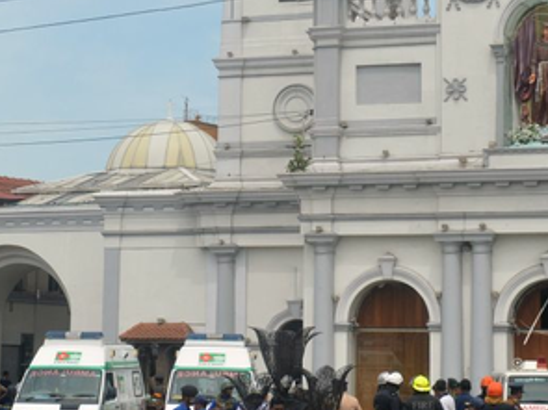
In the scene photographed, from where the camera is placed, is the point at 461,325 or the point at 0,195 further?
the point at 0,195

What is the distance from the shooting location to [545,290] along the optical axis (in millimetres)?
36616

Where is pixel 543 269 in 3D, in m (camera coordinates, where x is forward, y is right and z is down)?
(36.07, 5.88, 1.42)

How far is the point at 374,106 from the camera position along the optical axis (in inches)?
1483

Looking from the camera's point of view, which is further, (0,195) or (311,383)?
(0,195)

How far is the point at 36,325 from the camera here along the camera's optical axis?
51.4m

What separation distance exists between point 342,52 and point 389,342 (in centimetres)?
675

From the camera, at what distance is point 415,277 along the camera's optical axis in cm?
3701

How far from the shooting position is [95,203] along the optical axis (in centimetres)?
4432

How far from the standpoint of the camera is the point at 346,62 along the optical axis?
3786 cm

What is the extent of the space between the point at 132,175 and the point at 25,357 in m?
6.91

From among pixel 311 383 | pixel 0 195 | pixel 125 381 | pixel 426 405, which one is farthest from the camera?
pixel 0 195

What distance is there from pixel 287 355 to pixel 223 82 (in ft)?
43.7

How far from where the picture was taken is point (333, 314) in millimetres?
37464

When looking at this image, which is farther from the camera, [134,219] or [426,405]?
[134,219]

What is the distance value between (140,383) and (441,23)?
35.0 feet

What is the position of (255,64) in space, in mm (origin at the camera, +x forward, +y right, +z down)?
(41101, -467, -3555)

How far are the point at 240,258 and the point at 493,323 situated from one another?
7.52 metres

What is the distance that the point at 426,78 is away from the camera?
123ft

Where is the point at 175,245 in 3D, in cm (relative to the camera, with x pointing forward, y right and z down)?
(4201, -253, 105)

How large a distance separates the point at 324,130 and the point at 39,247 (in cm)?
1079

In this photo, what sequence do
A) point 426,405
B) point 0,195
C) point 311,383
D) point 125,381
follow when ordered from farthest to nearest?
1. point 0,195
2. point 125,381
3. point 311,383
4. point 426,405

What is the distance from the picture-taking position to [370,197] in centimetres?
3715
